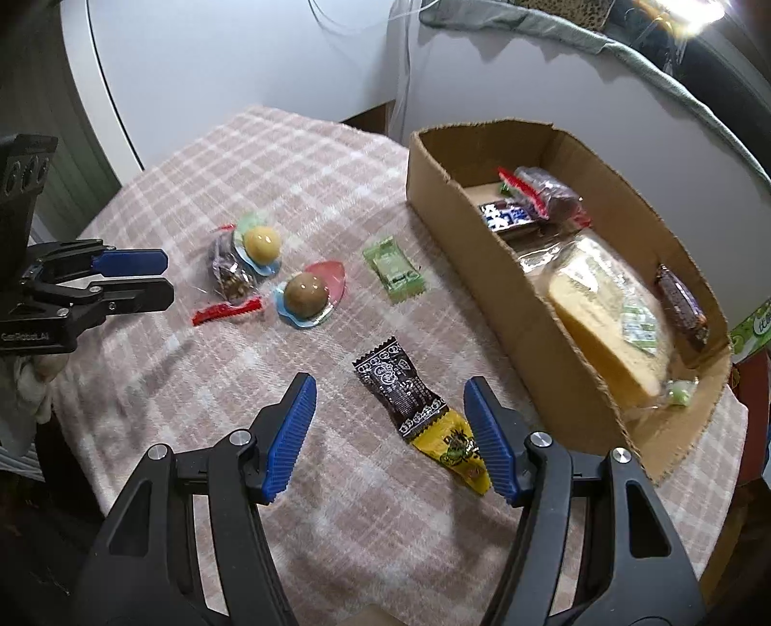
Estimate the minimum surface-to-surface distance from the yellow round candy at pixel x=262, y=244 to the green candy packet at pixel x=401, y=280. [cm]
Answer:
6 cm.
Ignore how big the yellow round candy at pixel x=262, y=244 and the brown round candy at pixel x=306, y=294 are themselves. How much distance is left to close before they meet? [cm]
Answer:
3 cm.
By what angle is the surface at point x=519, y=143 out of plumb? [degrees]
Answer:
10 degrees.
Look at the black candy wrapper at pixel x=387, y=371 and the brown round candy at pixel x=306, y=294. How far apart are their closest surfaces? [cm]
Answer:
4 cm.
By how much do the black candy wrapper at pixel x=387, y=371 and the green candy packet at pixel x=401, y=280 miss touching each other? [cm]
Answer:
3 cm.
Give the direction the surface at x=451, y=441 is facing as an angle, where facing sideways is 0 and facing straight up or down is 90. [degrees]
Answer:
71 degrees.
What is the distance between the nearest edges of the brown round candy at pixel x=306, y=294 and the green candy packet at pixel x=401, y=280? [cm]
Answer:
3 cm.
